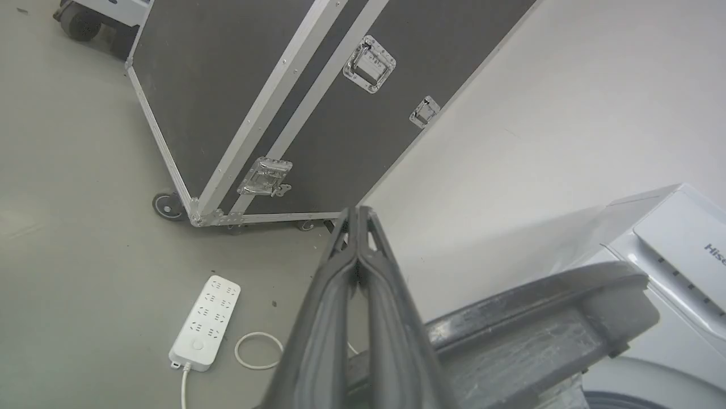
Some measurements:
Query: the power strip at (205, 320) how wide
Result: The power strip at (205, 320): about 3.8 inches.
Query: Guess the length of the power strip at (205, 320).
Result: Around 10.3 inches long.
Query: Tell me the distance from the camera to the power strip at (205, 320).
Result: I'd estimate 27.5 inches.
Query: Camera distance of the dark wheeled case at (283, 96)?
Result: I'd estimate 26.4 inches.
